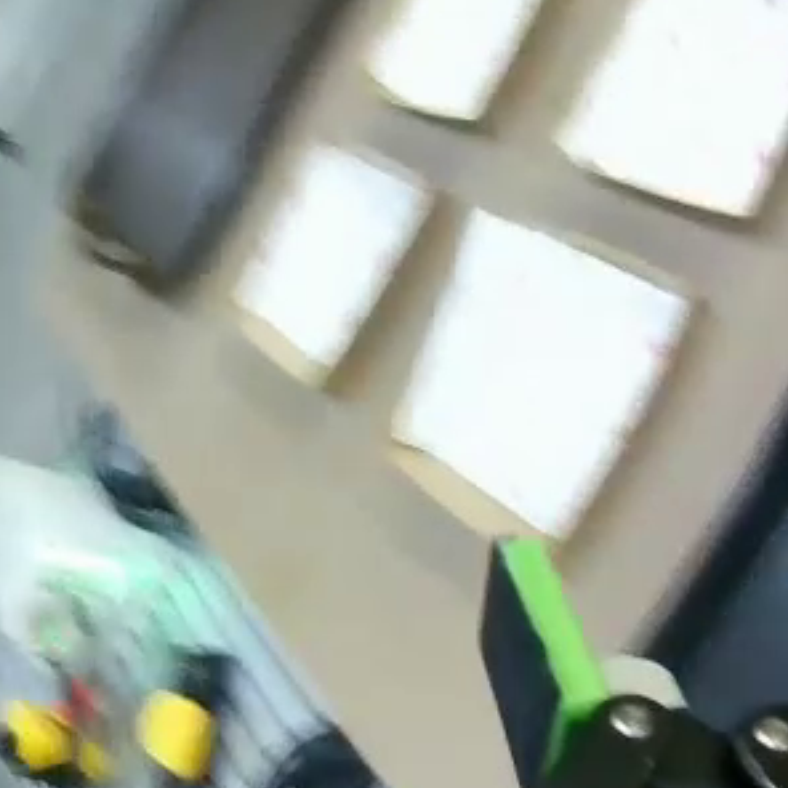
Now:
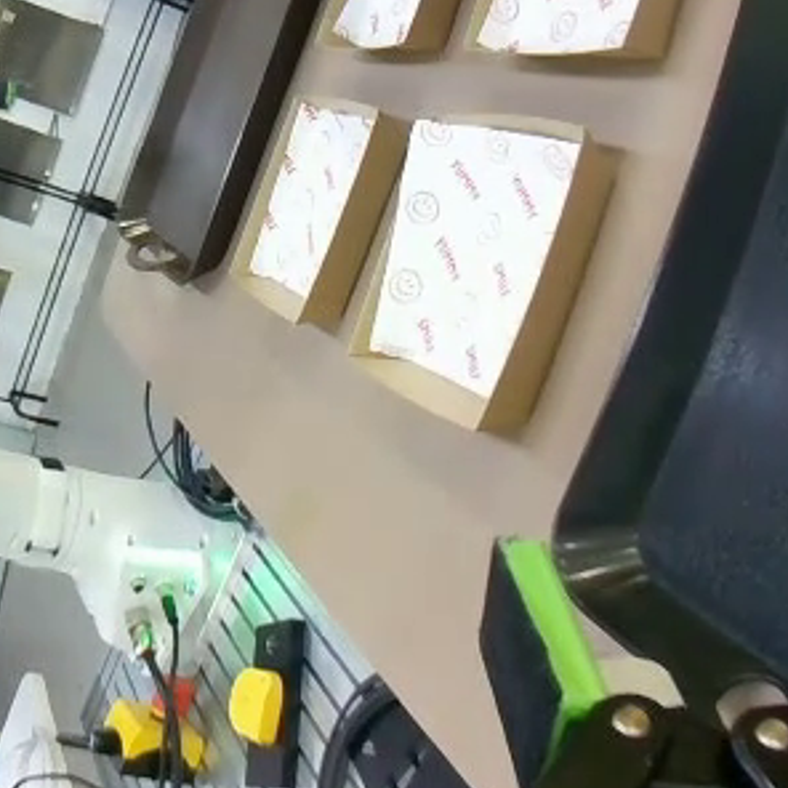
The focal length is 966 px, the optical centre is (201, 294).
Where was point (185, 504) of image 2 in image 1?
[103, 506]
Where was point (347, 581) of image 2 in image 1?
[340, 667]
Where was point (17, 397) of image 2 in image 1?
out of view
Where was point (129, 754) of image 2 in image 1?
[31, 761]
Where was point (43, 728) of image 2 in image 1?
out of view
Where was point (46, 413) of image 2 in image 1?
out of view
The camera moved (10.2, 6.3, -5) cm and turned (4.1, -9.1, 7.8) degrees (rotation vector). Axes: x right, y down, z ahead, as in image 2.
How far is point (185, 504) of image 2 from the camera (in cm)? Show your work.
In image 1: (103, 506)
Lens distortion: small
Without the rotation = (103, 506) rotated by (-4.1, 9.1, -7.8) degrees = (291, 580)
Parallax in x = 291 - 185 = 106 px
Pixels from centre = 291 - 201 = 90 px
Depth = (focal length * move right - pixels from centre * move ahead) / parallax = (966 * 10.2 - 90 * (-5)) / 106 = (9853.2 - (-450)) / 106 = 10303.2 / 106 = 97.2 cm
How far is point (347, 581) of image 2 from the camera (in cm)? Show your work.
In image 1: (340, 667)
Lens distortion: too large to triangulate
Depth ~ 51.8 cm
